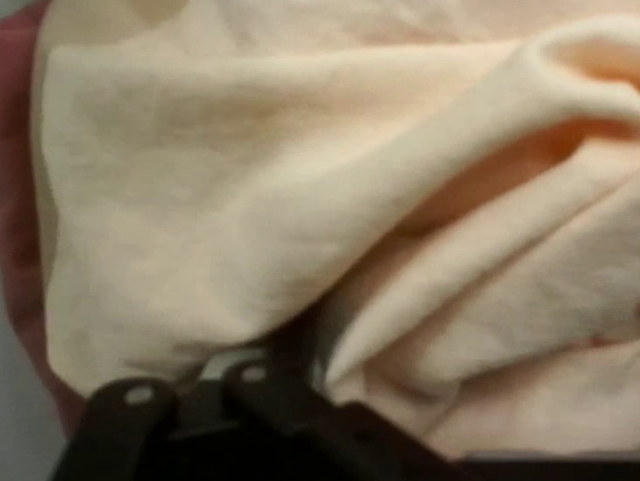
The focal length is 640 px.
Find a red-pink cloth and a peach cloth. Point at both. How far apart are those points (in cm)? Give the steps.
Red-pink cloth: at (7, 37), depth ≈ 16.4 cm
Peach cloth: at (509, 127), depth ≈ 10.3 cm
Gap in the image plane ≈ 11.9 cm
Depth gap = 16.4 - 10.3 = 6.1 cm
Total distance = √(gap in the image plane² + depth gap²) = √(11.9² + 6.1²) = 13.4 cm
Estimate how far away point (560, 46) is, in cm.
10.5
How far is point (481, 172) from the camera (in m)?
0.112
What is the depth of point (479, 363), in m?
0.116
